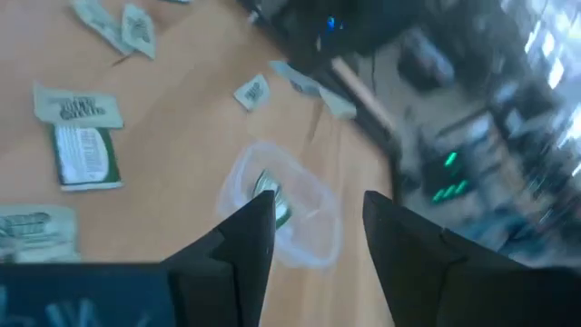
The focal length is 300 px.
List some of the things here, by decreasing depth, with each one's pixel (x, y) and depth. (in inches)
1. green and white packet: [251, 95], 16.1 in
2. clear plastic container: [312, 235], 14.8 in
3. green and white packet: [266, 182], 13.9 in
4. green and white packet: [137, 26], 12.4 in
5. green and white packet: [91, 13], 11.1 in
6. green and white packet: [85, 157], 8.9 in
7. green and white packet: [54, 106], 8.9 in
8. green and white packet: [28, 232], 7.2 in

